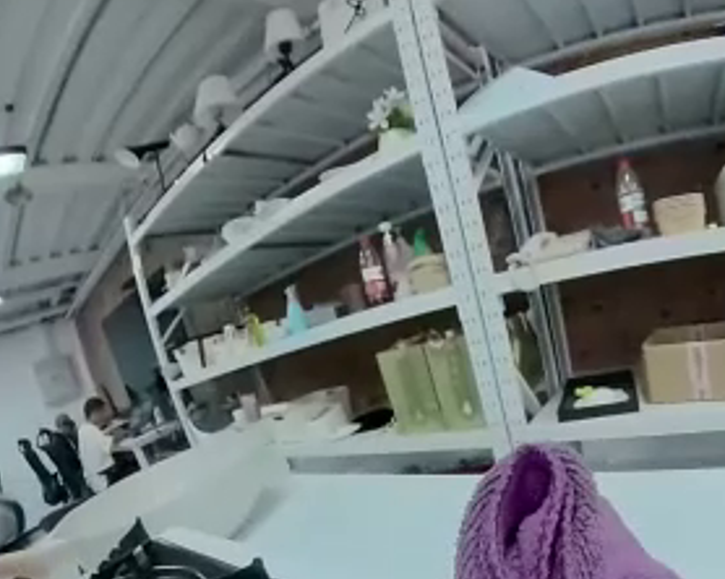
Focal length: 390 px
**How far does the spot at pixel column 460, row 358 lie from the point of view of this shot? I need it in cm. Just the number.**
112

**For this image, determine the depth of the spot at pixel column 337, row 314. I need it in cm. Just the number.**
146

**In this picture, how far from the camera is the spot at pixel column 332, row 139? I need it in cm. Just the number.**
198

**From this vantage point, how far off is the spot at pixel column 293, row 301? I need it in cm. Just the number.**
166

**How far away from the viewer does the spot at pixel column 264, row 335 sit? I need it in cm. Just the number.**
174

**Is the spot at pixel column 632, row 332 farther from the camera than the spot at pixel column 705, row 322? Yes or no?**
Yes

